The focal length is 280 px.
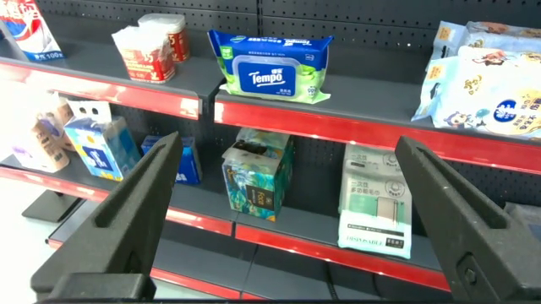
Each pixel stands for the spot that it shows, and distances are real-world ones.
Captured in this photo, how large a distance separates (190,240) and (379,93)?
33.89 inches

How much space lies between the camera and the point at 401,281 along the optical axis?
99.3cm

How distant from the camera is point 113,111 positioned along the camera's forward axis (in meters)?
0.78

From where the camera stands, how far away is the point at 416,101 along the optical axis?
1.591 feet

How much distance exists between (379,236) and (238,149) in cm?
40.7

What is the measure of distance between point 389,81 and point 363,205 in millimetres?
318

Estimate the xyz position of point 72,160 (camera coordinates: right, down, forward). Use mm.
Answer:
(-623, 12, 871)

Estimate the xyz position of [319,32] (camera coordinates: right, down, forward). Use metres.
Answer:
(0.110, -0.288, 0.647)

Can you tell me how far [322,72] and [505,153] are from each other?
0.30 meters

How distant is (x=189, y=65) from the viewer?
56.7 cm

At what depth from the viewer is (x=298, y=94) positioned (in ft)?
1.52

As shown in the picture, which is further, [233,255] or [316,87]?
[233,255]

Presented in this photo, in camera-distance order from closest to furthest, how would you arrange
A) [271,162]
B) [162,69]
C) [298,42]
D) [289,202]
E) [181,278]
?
1. [298,42]
2. [162,69]
3. [271,162]
4. [289,202]
5. [181,278]

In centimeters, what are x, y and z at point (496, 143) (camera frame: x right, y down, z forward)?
(33.1, -1.9, 41.2)

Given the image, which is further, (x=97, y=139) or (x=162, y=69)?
(x=97, y=139)

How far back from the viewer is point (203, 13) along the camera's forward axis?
0.68 meters

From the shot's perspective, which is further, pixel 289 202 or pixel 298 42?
pixel 289 202

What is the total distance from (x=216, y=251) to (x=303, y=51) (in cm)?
83.6

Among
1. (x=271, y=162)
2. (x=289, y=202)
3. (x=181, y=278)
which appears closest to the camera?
(x=271, y=162)

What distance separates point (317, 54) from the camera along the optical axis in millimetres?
414

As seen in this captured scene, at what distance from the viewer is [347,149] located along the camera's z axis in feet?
2.63

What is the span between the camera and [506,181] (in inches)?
31.24

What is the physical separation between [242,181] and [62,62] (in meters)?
0.44
